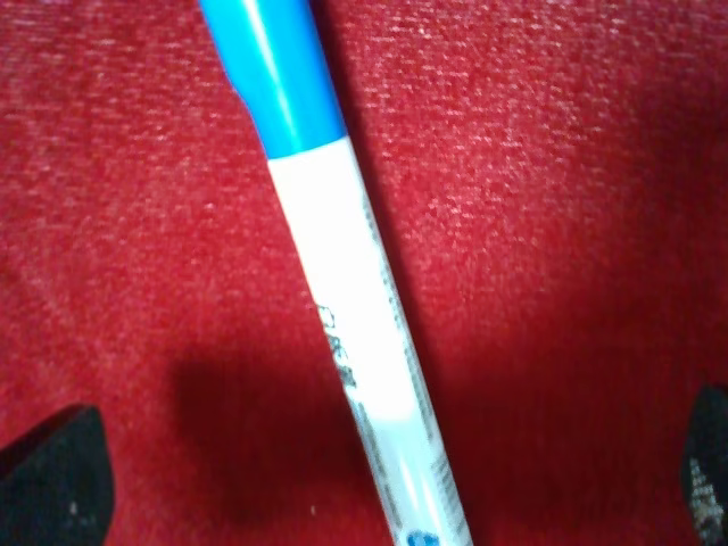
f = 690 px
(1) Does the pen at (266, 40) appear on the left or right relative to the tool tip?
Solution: left
